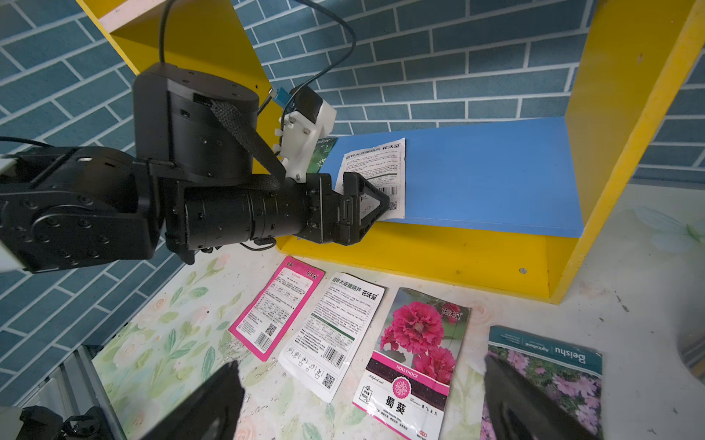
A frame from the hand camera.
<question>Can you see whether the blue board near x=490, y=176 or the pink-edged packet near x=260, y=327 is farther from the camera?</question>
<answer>pink-edged packet</answer>
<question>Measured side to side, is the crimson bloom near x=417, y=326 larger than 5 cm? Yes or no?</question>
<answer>yes</answer>
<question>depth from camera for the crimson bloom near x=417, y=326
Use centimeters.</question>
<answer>37.3</answer>
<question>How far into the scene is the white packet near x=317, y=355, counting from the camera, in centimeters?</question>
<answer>38.9</answer>
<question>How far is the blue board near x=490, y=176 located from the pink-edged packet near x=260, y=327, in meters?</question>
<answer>0.441</answer>
